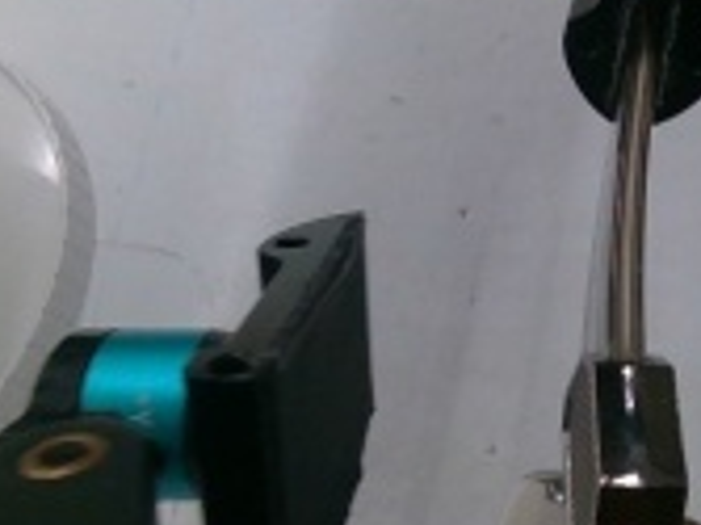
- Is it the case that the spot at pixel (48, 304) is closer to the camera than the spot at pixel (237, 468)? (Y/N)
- N
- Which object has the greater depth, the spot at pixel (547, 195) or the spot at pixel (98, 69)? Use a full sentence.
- Of the spot at pixel (547, 195) and the spot at pixel (98, 69), the more remote from the camera is the spot at pixel (98, 69).
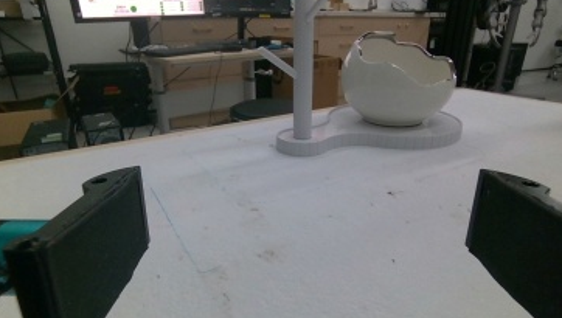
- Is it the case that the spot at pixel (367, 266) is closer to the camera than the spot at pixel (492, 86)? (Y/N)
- Y
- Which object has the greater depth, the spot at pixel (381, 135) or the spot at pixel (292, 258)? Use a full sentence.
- Of the spot at pixel (381, 135) and the spot at pixel (292, 258), the more remote from the camera is the spot at pixel (381, 135).
